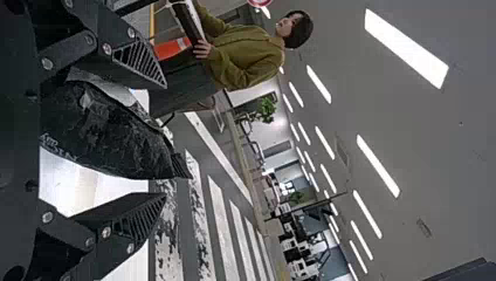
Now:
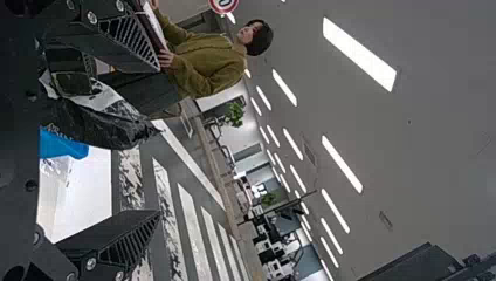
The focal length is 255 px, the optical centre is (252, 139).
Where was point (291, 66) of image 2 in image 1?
[327, 61]
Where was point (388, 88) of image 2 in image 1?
[438, 85]
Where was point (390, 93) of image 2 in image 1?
[439, 90]
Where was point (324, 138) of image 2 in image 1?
[359, 138]
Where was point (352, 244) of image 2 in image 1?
[385, 250]
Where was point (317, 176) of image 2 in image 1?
[349, 177]
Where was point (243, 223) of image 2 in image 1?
[270, 219]
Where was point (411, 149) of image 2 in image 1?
[460, 153]
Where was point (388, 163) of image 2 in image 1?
[432, 167]
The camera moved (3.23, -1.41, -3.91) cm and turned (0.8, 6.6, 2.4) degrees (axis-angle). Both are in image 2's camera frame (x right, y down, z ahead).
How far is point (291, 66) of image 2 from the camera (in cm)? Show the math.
Same point in image 1: (327, 61)
Lens distortion: small
Corrected for the turn = (327, 61) rotated by (-0.8, -6.6, -2.4) degrees = (293, 64)
Parallax in x = 293 - 291 = 2 px, too small to triangulate
Depth ≈ 509.3 cm
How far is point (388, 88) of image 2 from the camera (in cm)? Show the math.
Same point in image 1: (438, 85)
Lens distortion: small
Corrected for the turn = (438, 85) rotated by (-0.8, -6.6, -2.4) degrees = (394, 86)
Parallax in x = 394 - 388 = 6 px, too small to triangulate
Depth ≈ 248.3 cm
